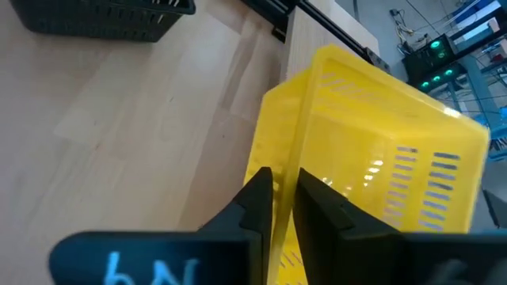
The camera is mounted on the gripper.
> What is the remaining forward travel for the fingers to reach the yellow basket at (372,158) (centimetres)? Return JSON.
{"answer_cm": 8.5}
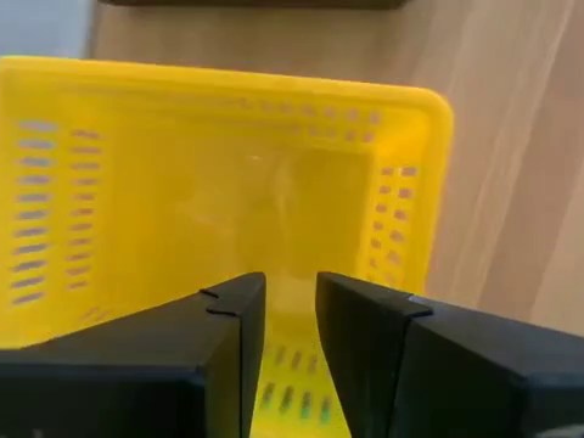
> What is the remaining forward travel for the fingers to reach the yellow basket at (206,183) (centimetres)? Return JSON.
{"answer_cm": 11.1}
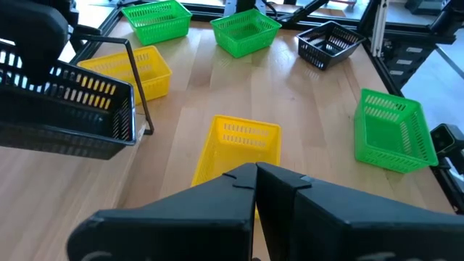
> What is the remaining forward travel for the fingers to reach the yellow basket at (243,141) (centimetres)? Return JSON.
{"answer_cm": 29.6}
